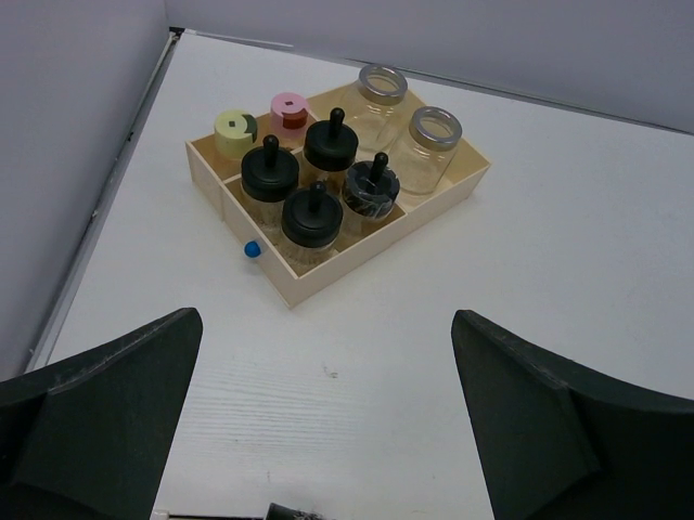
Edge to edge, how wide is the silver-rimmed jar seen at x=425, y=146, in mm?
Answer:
Roughly 74 millimeters
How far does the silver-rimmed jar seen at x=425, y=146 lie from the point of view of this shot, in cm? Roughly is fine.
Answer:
Roughly 53 centimeters
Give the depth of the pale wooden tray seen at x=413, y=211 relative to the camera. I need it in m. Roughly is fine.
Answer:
Roughly 0.51 meters
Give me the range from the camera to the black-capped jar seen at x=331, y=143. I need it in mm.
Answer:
Roughly 476 millimeters
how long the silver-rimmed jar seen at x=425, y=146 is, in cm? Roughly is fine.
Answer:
Roughly 11 centimeters
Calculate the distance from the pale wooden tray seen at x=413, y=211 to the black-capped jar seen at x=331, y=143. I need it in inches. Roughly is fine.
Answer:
Roughly 5 inches
